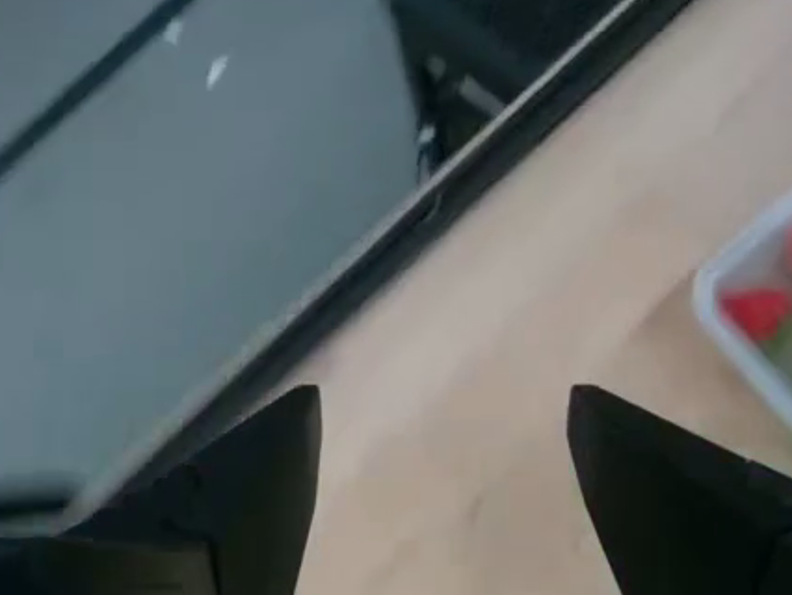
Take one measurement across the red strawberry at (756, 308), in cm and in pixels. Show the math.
True size: about 2.6 cm
Opposite edges: (756, 289), (756, 341)
Size in pixels = 341 - 289 = 52 px
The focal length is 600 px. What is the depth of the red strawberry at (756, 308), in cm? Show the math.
Depth = focal length * true size / size in pixels = 600 * 2.6 / 52 = 30.0 cm
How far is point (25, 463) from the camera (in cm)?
126.8
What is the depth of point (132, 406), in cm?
125.5
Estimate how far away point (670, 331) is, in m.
0.323
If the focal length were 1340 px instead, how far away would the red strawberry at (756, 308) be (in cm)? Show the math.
Depth = focal length * true size / size in pixels = 1340 * 2.6 / 52 = 67.0 cm
